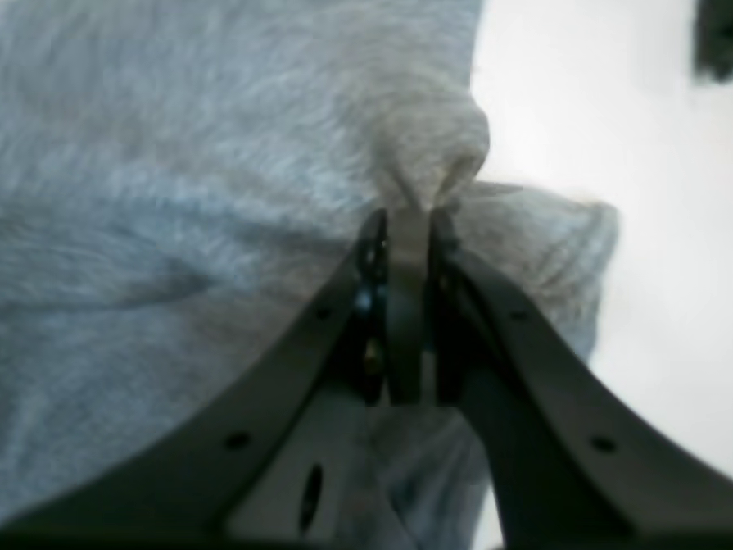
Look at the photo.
How far back from the lens is the point at (663, 368)?
Looks like 7.7 inches.
Give me the direct distance from the point at (681, 482) to the point at (547, 78).
About 7.0 inches.
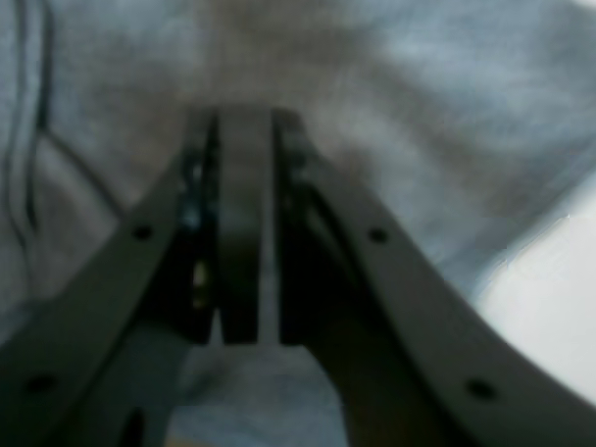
How far back from the lens is the point at (433, 312)?
Looks like 2.7 inches.
Give me the direct distance from the point at (580, 43) to the point at (433, 312).
About 5.6 inches.
